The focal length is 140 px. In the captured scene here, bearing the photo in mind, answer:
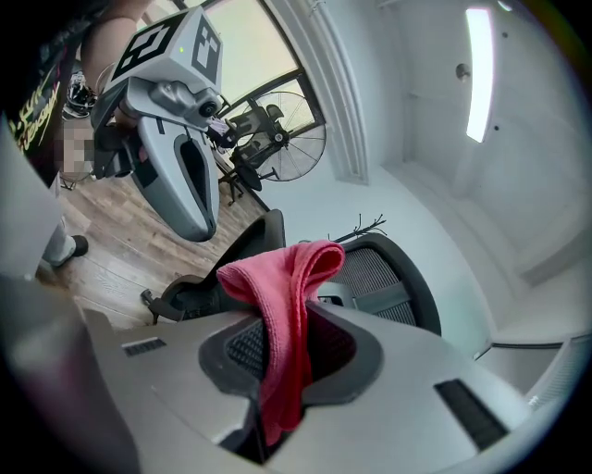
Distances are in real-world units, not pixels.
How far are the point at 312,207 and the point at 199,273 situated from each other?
79.50 inches

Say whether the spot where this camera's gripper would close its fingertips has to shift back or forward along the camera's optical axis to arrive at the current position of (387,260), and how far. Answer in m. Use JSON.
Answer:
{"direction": "forward", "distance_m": 0.120}

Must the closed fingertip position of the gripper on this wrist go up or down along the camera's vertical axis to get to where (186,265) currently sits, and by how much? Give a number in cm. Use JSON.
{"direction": "down", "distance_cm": 20.1}

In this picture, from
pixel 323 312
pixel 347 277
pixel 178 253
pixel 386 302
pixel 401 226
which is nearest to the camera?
pixel 323 312

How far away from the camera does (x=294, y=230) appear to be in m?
2.374

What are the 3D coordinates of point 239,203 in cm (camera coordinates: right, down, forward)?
(-91.9, -48.0, 206.7)

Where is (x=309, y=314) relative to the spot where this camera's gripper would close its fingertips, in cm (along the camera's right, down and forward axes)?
(1.5, 0.3, -1.8)

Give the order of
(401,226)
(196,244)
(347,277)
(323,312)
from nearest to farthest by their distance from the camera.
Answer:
(323,312)
(347,277)
(196,244)
(401,226)

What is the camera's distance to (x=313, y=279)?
0.327 ft

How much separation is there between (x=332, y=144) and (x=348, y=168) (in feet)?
1.954

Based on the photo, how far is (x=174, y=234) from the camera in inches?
35.87

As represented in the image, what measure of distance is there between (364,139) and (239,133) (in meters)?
1.645

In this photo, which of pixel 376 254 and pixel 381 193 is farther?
pixel 381 193

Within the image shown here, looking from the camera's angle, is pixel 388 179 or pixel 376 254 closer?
pixel 376 254

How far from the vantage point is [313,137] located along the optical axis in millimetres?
1111

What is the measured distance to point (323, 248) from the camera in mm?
102

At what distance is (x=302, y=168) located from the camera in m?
1.259

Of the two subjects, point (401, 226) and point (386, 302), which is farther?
point (401, 226)

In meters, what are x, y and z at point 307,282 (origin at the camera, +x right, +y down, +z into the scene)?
(0.007, 0.036, 0.098)

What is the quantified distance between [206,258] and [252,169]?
4.521 ft

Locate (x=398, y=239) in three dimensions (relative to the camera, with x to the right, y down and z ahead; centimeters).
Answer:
(128.3, 7.3, 154.0)

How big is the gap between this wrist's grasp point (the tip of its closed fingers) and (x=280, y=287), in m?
0.020

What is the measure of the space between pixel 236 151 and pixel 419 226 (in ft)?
8.521

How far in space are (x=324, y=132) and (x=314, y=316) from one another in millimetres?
1371

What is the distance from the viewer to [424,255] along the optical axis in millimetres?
1289

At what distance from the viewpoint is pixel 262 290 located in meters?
0.087

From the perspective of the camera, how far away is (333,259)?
0.343ft
